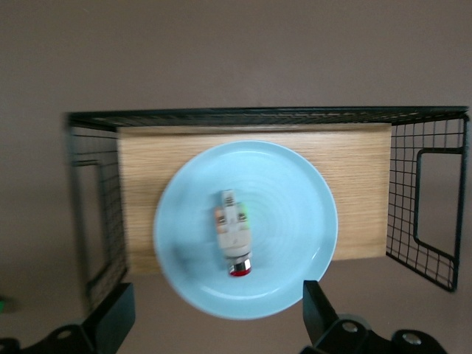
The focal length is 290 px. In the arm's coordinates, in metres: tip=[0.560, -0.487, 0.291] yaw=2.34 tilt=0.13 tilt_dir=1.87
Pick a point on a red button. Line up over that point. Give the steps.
Red button: pixel (235, 239)
Spot straight below the gripper: (213, 224)
Offset right in the picture ≈ 0.019 m
Offset up in the picture ≈ -0.009 m
Picture right, in the arm's axes = (cos(yaw), sin(yaw)) = (cos(2.34), sin(2.34)) = (-0.696, 0.718)
Picture up, in the arm's axes = (-sin(yaw), cos(yaw)) = (-0.718, -0.696)
Move = offset right × picture right + offset up × picture up = 0.019 × (-0.696, 0.718) + (-0.009) × (-0.718, -0.696) = (-0.007, 0.020) m
Target = tip + move = (0.560, -0.487) + (-0.007, 0.020) = (0.553, -0.467) m
Distance to move = √((-0.007)² + 0.020²) = 0.021 m
Lined up to begin with (within 0.02 m)? 0.021 ≥ 0.02, so no
